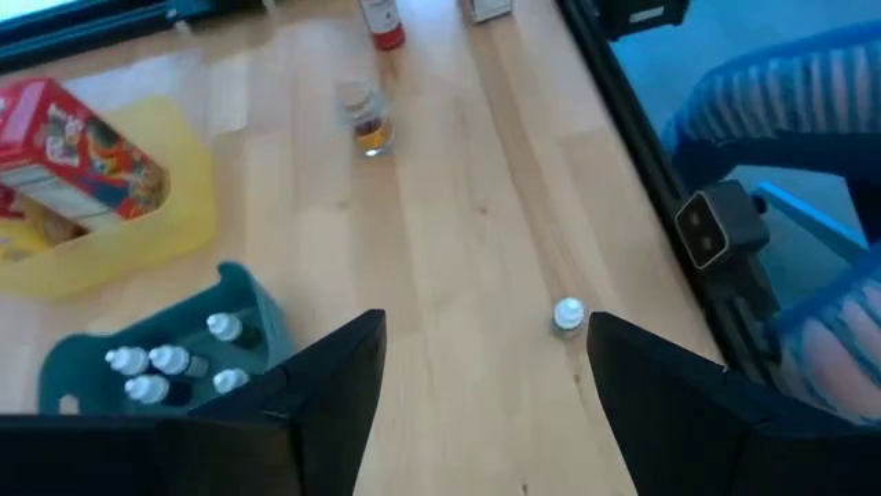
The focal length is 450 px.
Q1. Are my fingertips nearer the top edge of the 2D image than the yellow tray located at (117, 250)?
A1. No.

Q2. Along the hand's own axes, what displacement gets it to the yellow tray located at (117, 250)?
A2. 27.0 cm left / 6.2 cm down / 23.1 cm forward.

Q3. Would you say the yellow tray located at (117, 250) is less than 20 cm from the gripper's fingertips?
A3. No.

